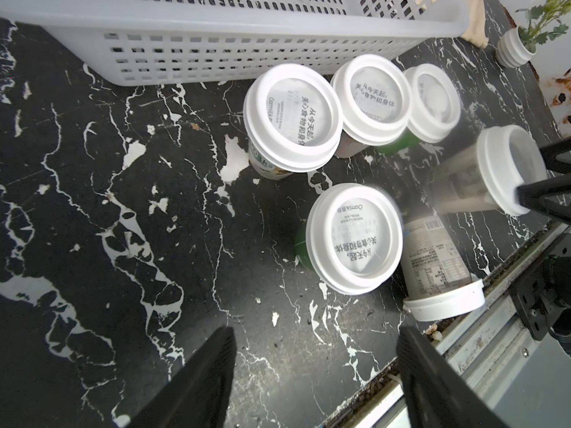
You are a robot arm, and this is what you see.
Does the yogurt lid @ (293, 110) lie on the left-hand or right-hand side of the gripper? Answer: left
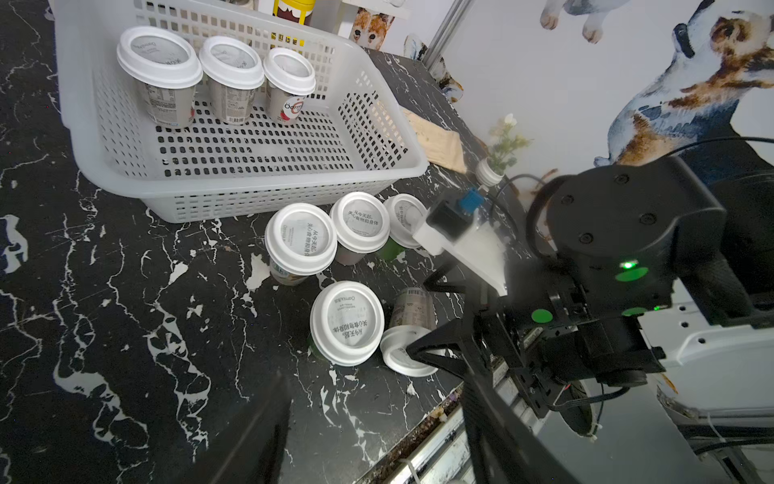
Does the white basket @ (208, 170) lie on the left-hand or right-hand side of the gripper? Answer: left
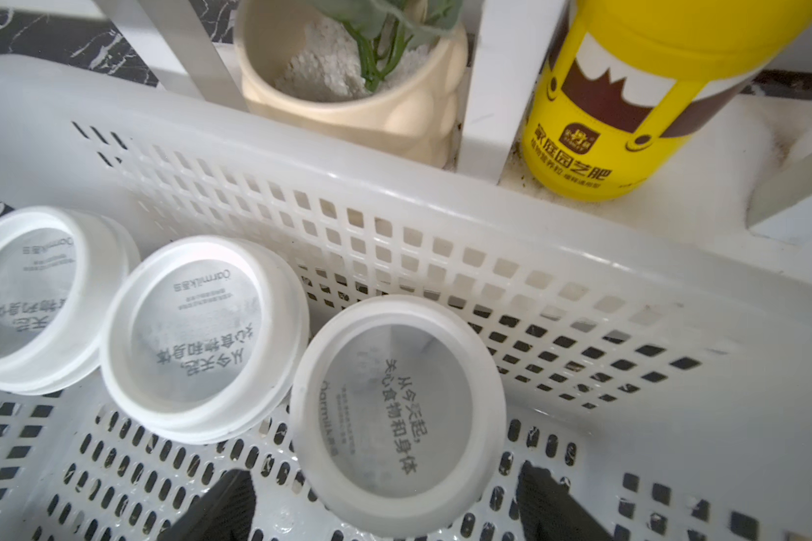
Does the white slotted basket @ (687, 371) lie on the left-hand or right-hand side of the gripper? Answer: right
